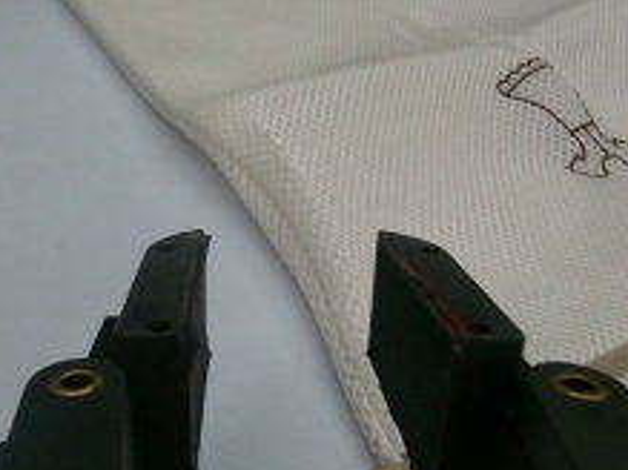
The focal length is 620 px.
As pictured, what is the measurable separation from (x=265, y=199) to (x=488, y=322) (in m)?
0.18

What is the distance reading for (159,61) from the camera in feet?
1.07

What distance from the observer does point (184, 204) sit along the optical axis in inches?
10.41

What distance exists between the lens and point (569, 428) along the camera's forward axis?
0.07 metres

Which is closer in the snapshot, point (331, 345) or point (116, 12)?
point (331, 345)

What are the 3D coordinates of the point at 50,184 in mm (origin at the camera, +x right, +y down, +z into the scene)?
(-114, -22, 258)

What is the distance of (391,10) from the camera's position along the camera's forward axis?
417 mm

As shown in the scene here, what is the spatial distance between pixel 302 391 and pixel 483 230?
0.11 metres

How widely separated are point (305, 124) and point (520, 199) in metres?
0.10

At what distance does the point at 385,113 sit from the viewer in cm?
29.5

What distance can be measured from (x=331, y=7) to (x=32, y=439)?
1.277 ft

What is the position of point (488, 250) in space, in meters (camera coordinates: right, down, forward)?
(0.071, 0.007, 0.268)

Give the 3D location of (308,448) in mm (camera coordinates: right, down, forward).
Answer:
(-2, 68, 197)

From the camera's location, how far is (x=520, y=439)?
0.07 metres

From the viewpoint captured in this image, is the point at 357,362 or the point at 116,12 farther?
the point at 116,12

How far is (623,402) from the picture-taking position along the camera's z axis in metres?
0.07

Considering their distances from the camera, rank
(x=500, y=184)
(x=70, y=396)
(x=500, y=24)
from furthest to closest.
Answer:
(x=500, y=24) > (x=500, y=184) > (x=70, y=396)

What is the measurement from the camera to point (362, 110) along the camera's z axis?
290mm

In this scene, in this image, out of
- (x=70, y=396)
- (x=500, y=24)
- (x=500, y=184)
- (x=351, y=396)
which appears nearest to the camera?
(x=70, y=396)

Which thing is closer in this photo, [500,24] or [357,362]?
[357,362]

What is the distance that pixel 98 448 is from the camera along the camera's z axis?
0.06 m

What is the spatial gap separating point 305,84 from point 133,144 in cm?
8.5

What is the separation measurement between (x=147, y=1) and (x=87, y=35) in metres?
0.05
